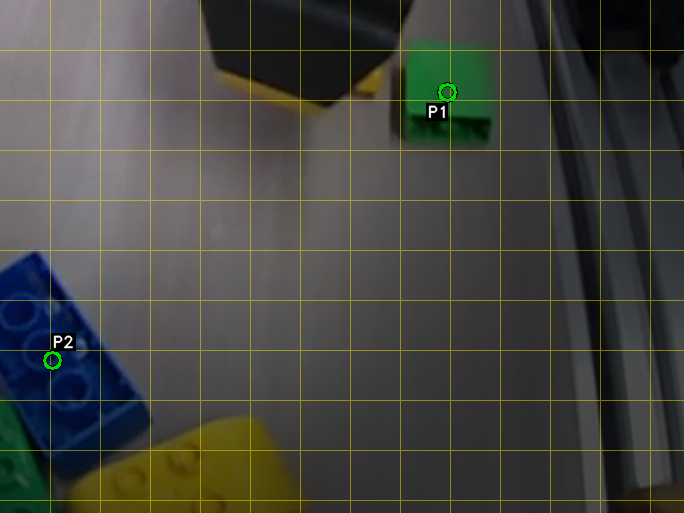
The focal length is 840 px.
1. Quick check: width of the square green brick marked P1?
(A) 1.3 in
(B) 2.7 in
(A)
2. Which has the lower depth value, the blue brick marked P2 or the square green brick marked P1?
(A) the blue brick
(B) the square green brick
(A)
